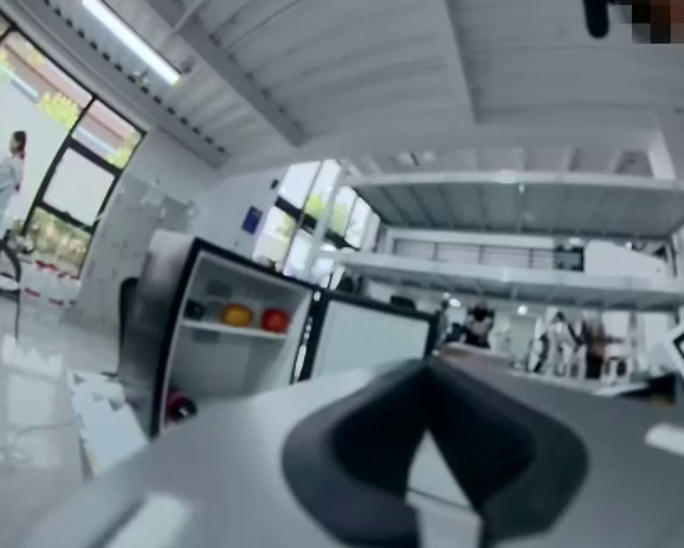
how far the surface at (251, 350) from the surface at (446, 266)
Give it in cm. Answer in JSON. Answer: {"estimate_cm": 77.1}
Tell me if the surface at (454, 160) is beyond 220 centimetres from the camera. Answer in JSON. Answer: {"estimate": true}
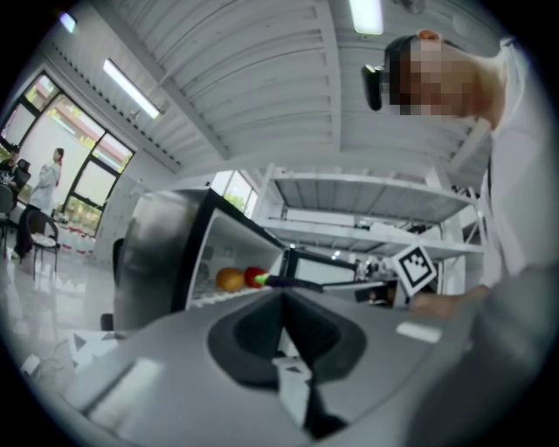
how far the surface at (318, 189) from the surface at (268, 202)
Give it in cm. Answer in JSON. Answer: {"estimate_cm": 443.8}
Tell me if the surface at (268, 202) is beyond 1000 centimetres from the camera. Answer in JSON. Answer: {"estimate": false}
